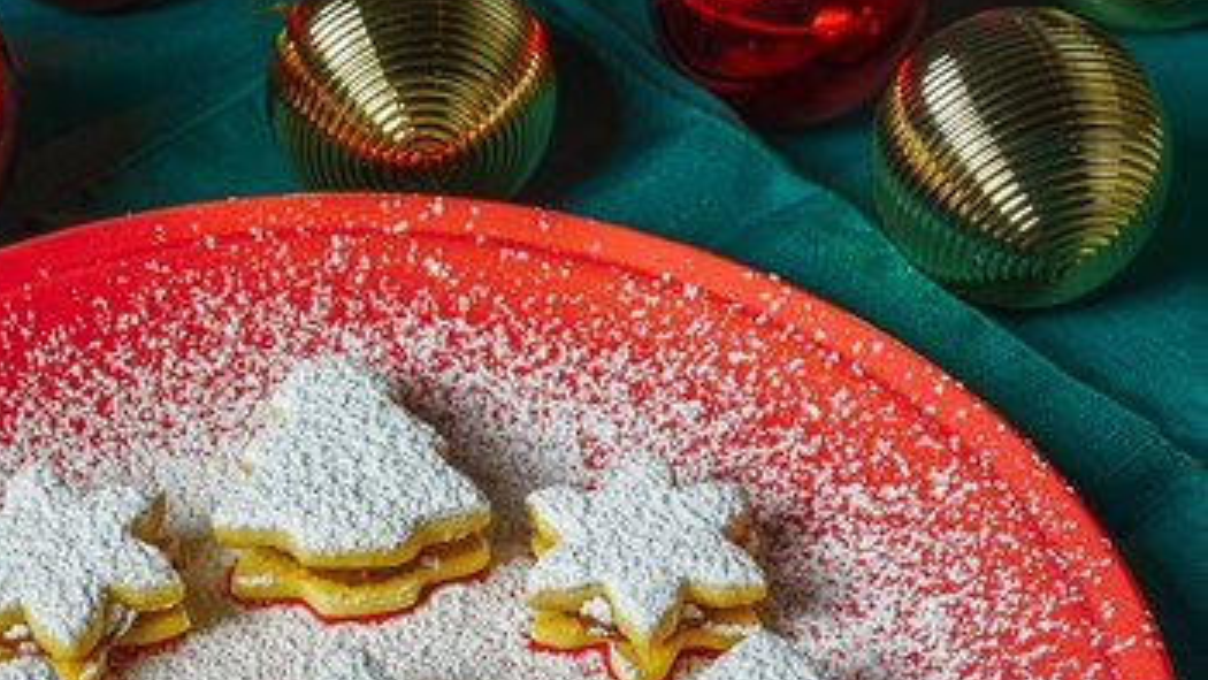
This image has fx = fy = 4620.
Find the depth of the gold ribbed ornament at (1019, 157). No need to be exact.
0.89 metres
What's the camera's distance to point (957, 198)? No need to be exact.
0.89 metres
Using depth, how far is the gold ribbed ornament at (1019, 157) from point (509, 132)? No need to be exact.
0.10 metres
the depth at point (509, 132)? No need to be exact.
0.91 metres
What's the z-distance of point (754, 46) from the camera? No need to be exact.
0.94 metres
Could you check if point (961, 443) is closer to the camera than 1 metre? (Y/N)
Y
